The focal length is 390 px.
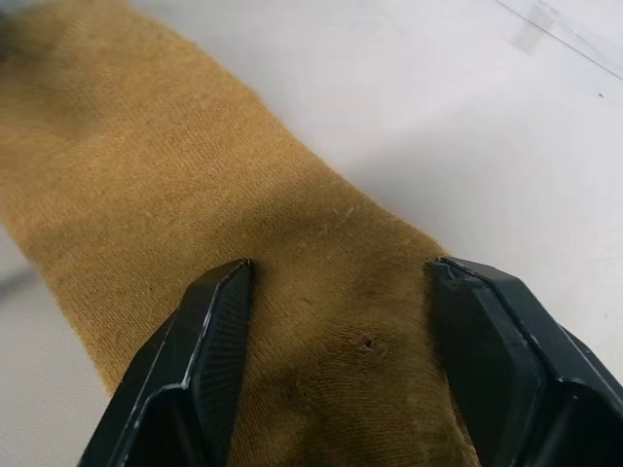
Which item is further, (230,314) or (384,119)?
(384,119)

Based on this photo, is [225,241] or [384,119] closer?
[225,241]

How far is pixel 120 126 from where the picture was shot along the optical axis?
0.117 metres

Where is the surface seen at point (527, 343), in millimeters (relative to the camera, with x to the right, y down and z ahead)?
(37, 18, 62)

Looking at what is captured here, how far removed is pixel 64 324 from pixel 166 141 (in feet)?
0.188

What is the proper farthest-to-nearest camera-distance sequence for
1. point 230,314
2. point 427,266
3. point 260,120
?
point 260,120 > point 427,266 > point 230,314

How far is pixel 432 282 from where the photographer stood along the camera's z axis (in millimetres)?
94

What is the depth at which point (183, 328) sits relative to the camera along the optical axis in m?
0.068

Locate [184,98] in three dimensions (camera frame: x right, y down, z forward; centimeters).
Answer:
(-3.9, -4.4, 12.3)

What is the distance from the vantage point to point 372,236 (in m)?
0.102

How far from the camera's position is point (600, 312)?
0.113 meters

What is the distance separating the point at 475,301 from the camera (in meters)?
0.072

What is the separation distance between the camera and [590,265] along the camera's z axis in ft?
0.401

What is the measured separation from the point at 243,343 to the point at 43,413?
0.048 meters

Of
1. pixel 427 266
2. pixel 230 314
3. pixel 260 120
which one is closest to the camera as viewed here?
pixel 230 314

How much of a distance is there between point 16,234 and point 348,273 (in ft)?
0.291

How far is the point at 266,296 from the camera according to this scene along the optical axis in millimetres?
96

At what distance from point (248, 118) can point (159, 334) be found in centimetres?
7.8

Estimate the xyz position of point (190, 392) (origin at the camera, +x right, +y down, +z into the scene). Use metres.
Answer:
(-0.018, 0.025, 0.059)

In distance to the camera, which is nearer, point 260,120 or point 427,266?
point 427,266

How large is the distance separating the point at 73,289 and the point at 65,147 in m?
0.046

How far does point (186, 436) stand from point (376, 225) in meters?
0.068

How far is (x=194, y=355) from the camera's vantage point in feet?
0.206
